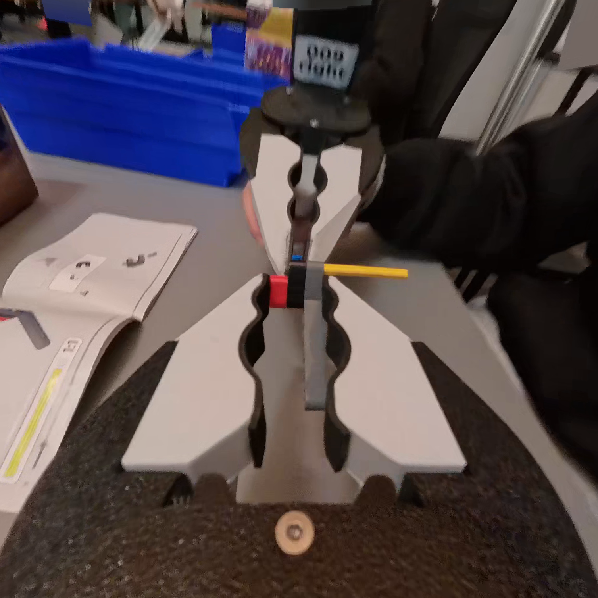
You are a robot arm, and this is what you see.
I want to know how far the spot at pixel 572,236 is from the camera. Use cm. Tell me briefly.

About 34.0 cm from the camera.

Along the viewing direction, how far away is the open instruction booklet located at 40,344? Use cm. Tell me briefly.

Depth: 18.6 cm.

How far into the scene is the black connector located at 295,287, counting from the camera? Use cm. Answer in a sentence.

That's 14.6 cm.

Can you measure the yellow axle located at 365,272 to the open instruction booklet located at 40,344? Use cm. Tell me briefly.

Close to 19.1 cm.

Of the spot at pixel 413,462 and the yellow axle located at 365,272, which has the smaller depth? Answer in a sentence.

The spot at pixel 413,462 is closer to the camera.

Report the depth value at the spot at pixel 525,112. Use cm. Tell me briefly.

313.3 cm.

